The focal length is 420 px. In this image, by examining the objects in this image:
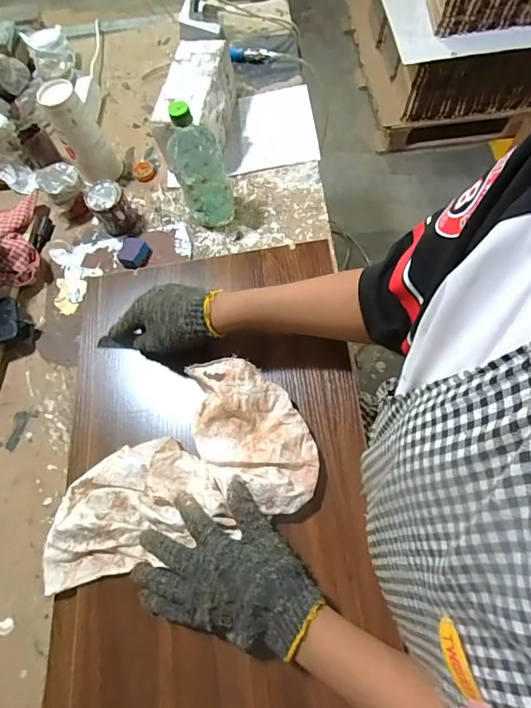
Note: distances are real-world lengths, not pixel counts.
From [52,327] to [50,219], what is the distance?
0.23m

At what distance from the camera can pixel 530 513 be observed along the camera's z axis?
190mm

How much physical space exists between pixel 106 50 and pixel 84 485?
1040mm

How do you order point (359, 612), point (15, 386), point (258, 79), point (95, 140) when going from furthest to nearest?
point (258, 79) > point (95, 140) > point (15, 386) > point (359, 612)

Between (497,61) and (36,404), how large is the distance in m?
1.92

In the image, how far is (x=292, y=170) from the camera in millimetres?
782

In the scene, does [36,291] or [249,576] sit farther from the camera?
[36,291]

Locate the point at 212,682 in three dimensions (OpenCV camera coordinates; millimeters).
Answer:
(-50, 309, 396)

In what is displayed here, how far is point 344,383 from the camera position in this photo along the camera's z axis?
0.49m

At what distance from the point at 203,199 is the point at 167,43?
59.3cm

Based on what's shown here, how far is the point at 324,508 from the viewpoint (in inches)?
17.28

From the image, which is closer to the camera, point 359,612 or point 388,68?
point 359,612

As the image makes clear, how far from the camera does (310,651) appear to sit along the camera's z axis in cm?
35.5

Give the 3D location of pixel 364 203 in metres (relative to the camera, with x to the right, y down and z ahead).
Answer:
(0.408, -0.625, 1.744)

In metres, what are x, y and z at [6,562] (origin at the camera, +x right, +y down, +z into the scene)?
(-0.355, 0.285, 0.578)

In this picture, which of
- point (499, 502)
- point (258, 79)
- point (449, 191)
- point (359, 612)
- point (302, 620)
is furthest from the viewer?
point (449, 191)

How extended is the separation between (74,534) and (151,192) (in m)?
0.63

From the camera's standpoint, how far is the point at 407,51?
150.3 centimetres

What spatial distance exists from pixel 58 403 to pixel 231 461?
371mm

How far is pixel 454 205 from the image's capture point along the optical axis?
1.052 ft

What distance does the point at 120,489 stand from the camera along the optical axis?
1.508 ft

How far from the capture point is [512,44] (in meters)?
1.51

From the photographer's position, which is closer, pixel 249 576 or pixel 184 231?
pixel 249 576
